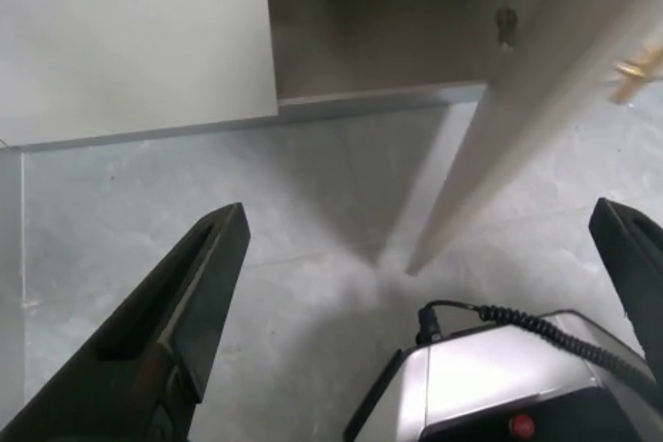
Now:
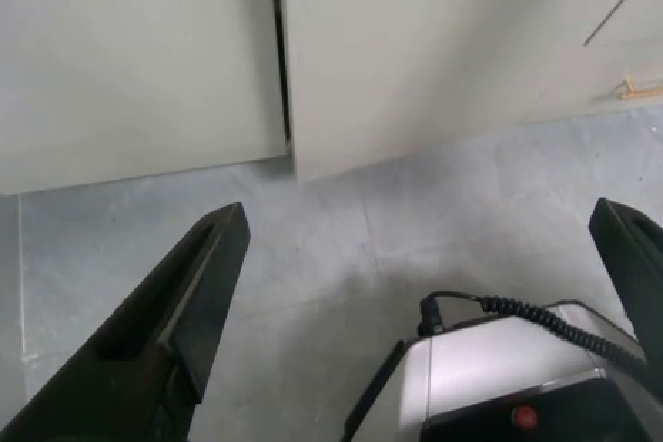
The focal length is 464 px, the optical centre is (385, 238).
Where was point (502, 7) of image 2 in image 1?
out of view
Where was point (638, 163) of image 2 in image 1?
[615, 136]
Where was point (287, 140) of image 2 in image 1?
[278, 99]
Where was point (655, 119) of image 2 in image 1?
[632, 95]
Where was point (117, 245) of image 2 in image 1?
[115, 203]
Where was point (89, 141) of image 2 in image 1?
[90, 86]
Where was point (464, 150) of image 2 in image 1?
[448, 121]
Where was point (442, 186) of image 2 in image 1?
[427, 153]
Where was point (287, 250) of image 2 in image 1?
[277, 210]
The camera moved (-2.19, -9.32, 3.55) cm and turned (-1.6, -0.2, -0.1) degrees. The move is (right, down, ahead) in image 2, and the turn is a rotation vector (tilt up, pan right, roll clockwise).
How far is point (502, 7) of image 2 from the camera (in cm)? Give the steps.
Match in image 1: out of view, so can't triangulate
Depth by eye ≈ 47.9 cm
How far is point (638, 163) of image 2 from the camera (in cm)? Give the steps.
Match in image 1: (615, 136)
Lens distortion: small
With the camera's turn undone = (615, 136) rotated by (1.6, 0.2, 0.1) degrees = (619, 123)
Parallax in y = 123 − 163 = -40 px
Pixels from centre = 123 − 238 = -115 px
Depth = (focal length × move down − pixels from centre × move ahead) / parallax = (464 × (-9.32) − (-115) × 3.55) / (-40) = (-4324.48 − (-408.25)) / (-40) = -3916.23 / (-40) = 97.9 cm
